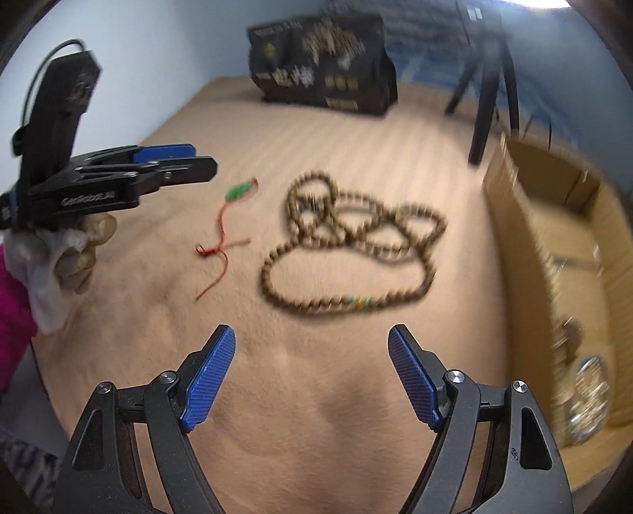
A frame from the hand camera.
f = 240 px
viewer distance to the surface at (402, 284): 15.6 centimetres
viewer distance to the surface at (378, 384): 12.7 centimetres
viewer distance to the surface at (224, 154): 27.6 centimetres
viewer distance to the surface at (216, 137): 30.8 centimetres
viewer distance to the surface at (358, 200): 19.8 centimetres
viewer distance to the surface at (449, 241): 16.5 centimetres
